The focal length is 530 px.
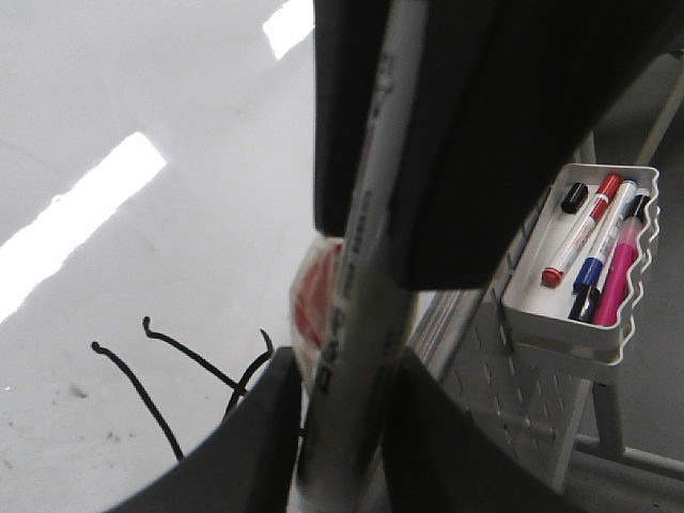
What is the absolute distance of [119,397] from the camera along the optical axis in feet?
0.61

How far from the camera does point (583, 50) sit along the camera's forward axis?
0.246 ft

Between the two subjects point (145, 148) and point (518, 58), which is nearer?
point (518, 58)

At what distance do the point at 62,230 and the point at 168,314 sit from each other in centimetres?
5.3

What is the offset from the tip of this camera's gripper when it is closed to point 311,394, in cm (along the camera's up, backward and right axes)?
(0.2, 1.2, -0.6)

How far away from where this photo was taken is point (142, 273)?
0.21 metres

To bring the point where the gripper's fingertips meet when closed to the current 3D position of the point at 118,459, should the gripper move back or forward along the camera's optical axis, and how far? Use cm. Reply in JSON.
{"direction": "forward", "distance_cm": 6.1}

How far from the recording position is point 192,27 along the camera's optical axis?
0.926 ft

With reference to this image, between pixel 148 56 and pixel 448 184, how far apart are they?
232 mm

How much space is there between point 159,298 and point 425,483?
143 mm

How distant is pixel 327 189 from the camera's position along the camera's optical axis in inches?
3.81

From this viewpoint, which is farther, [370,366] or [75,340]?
[75,340]

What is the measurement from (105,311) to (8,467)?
5.7 centimetres

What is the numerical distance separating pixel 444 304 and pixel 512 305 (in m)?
0.21

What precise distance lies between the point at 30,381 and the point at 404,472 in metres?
0.14

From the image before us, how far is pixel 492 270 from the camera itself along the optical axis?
0.305 feet

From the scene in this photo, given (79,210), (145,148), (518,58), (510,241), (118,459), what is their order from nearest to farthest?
1. (518,58)
2. (510,241)
3. (118,459)
4. (79,210)
5. (145,148)

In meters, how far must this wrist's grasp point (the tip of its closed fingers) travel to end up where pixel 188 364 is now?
0.10

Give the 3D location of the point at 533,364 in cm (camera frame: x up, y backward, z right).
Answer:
(-11.3, -46.2, 16.7)

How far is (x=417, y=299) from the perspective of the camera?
94mm

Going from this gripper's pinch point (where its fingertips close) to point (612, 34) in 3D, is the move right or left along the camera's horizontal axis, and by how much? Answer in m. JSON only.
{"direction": "right", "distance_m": 0.038}

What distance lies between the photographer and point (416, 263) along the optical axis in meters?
0.08

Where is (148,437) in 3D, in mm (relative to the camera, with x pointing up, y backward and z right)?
(-70, -183, -67)

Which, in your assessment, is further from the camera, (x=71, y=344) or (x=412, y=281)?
(x=71, y=344)

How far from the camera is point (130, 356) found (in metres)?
0.19

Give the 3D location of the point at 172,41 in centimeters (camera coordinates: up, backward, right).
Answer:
(10.0, -27.3, -8.7)

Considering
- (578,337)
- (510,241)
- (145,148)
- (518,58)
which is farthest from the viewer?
(578,337)
